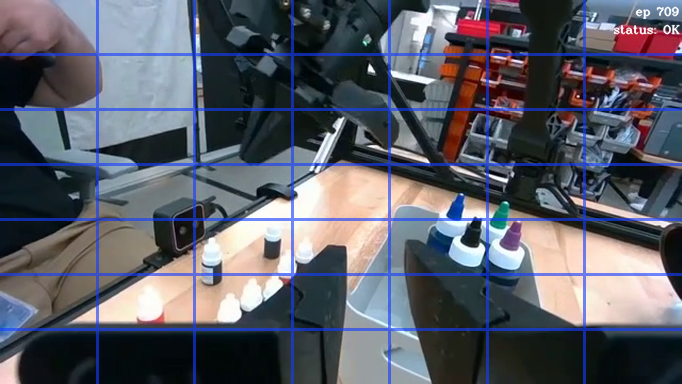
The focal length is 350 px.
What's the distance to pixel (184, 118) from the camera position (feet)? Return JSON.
{"estimate_ft": 7.8}

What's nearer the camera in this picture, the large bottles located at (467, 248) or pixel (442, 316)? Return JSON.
{"estimate": "pixel (442, 316)"}

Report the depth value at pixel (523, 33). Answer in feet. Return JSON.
{"estimate_ft": 6.8}

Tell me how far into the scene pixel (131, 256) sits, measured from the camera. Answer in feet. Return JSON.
{"estimate_ft": 2.2}

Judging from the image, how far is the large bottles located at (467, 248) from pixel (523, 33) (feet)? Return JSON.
{"estimate_ft": 7.5}

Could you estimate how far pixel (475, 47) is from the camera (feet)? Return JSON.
{"estimate_ft": 7.4}

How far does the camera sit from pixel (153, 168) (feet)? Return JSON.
{"estimate_ft": 7.6}

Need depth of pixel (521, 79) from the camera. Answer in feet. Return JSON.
{"estimate_ft": 6.9}

